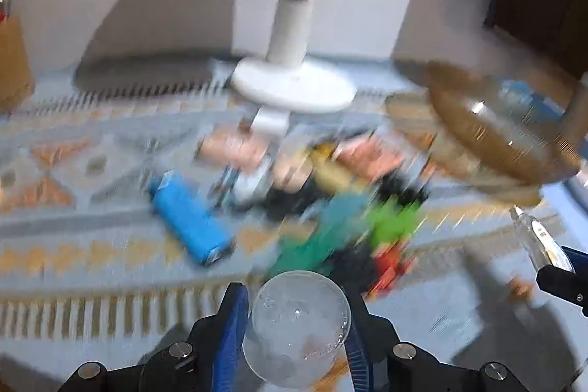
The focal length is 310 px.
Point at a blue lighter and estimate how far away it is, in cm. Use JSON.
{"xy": [207, 241], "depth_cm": 18.8}
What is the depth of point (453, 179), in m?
0.31
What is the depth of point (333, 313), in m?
0.11
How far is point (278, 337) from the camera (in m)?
0.11
